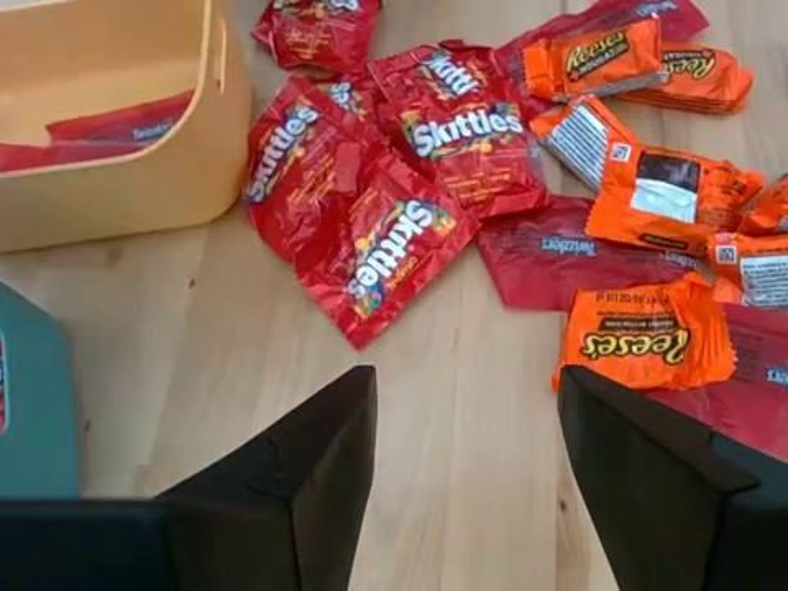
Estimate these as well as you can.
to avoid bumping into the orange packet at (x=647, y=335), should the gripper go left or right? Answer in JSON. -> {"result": "left"}
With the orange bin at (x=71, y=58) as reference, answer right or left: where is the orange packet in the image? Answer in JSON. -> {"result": "right"}
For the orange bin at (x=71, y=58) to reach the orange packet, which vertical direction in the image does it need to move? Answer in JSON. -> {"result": "down"}
